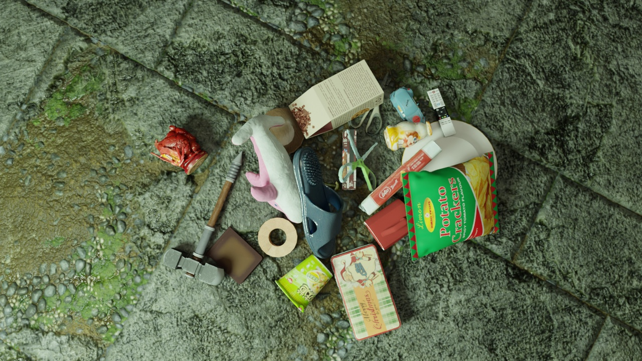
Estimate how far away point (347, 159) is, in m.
1.084
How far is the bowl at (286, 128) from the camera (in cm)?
112.0
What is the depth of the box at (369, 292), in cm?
108.0
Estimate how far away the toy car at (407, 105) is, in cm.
111.5
